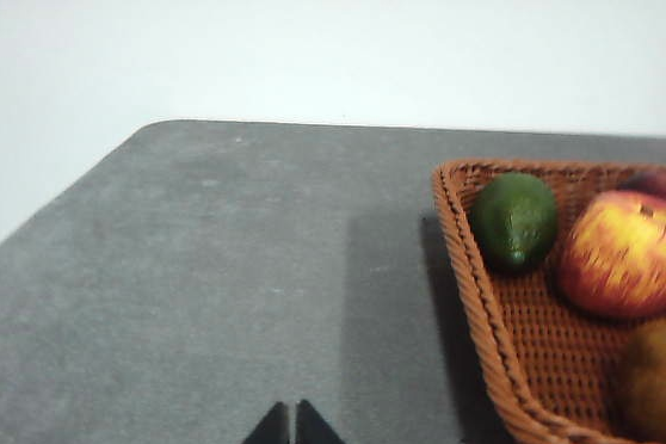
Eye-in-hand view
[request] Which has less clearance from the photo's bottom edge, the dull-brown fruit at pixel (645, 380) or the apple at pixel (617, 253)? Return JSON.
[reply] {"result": "the dull-brown fruit"}
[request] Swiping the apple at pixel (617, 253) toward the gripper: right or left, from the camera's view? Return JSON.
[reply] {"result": "left"}
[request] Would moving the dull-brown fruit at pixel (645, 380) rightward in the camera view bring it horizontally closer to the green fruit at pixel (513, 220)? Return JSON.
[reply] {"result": "no"}
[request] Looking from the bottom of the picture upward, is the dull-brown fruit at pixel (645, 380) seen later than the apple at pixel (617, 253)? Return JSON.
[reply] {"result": "no"}
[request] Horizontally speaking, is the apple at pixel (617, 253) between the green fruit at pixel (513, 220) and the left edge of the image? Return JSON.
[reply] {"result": "no"}
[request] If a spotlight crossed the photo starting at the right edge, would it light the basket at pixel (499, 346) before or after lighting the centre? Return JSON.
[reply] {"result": "before"}
